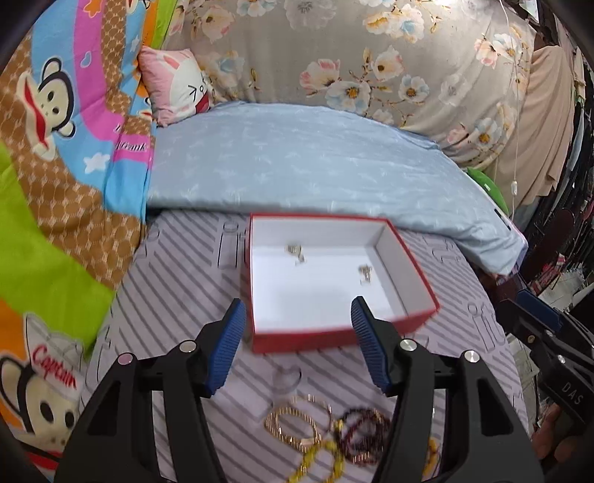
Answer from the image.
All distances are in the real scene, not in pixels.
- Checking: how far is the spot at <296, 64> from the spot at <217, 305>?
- ~1.040 m
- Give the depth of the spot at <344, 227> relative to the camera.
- ~0.367 m
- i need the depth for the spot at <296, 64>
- ~0.812 m
